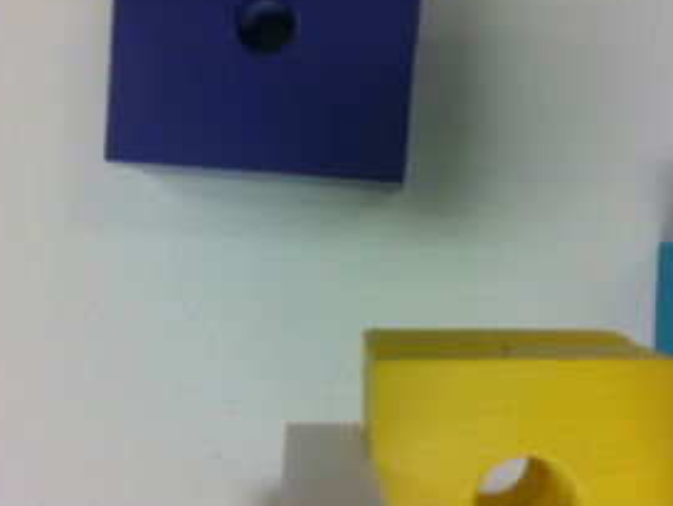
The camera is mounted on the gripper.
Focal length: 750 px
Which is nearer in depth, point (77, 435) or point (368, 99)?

Going with point (368, 99).

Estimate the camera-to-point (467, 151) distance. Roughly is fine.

The depth is 23 centimeters.

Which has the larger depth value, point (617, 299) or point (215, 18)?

It would be point (617, 299).

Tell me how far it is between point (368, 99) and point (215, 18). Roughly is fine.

They're about 5 centimeters apart.

